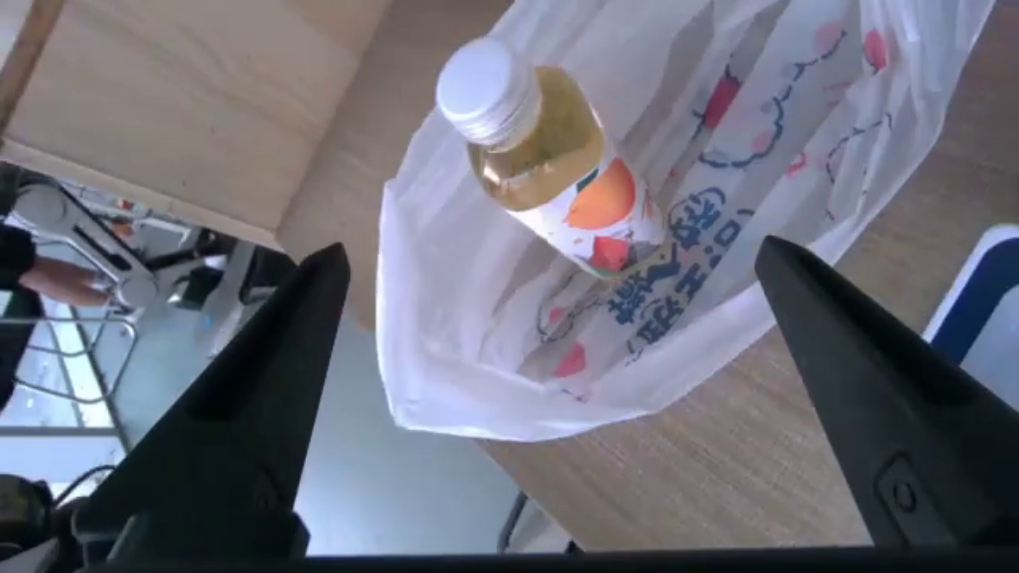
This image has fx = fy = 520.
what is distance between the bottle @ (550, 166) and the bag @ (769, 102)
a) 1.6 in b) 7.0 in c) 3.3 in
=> b) 7.0 in
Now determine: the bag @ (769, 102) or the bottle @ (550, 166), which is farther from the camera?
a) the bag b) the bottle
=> a) the bag
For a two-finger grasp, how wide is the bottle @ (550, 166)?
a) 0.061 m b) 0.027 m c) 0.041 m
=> a) 0.061 m
